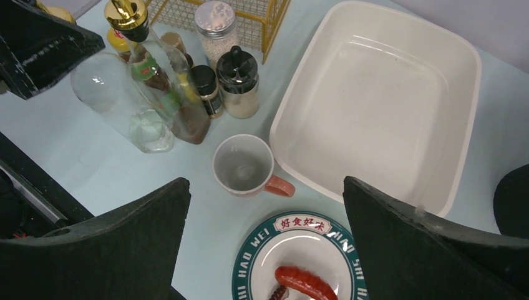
Between the bottle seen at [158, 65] and the teal-rimmed plate seen at [300, 239], the one closer to the gripper's fingertips is the bottle.
Decreasing the gripper's distance from the pink-handled mug requires a lateral move to the left.
In this shot, the vertical image direction of the pink-handled mug with respect to the teal-rimmed plate seen at [300, 239] is up.
